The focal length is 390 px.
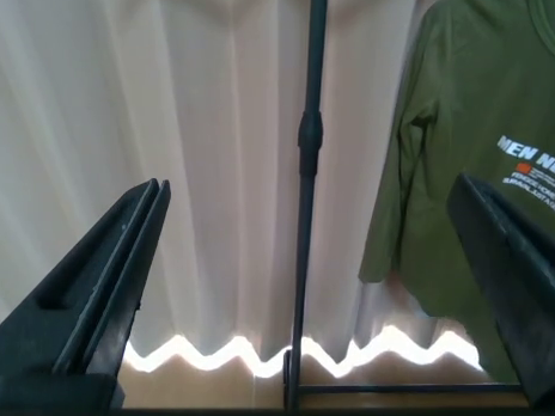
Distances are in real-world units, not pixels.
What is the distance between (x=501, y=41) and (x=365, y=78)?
212 millimetres

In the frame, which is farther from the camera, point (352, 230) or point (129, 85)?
point (352, 230)

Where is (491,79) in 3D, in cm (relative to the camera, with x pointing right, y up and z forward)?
(26.8, 16.2, 48.2)

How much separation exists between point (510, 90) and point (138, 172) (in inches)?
24.65

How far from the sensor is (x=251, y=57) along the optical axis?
0.602 meters

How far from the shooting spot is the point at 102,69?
0.628 meters

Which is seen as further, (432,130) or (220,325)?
(220,325)

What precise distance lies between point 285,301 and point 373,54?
2.090 ft

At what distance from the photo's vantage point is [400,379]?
107.9cm

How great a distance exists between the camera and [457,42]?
0.491 m

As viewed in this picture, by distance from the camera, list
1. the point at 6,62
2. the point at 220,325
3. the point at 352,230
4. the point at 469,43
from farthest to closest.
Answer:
the point at 220,325
the point at 352,230
the point at 6,62
the point at 469,43

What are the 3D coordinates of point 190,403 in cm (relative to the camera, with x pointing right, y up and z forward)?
(-23.0, -51.9, 102.8)

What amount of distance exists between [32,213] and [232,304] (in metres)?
0.505

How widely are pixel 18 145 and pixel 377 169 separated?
2.194ft

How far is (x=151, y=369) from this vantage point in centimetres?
109.8

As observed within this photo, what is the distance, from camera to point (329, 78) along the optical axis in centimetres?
63.7

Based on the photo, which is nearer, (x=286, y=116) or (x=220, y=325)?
(x=286, y=116)

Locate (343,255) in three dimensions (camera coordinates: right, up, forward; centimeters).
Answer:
(14.9, -10.6, 87.8)

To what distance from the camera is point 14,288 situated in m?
0.991

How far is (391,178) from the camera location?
2.311ft

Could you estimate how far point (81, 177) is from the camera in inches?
29.91

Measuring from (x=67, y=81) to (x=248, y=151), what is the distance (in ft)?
1.050

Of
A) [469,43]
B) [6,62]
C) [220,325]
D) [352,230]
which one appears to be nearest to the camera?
[469,43]
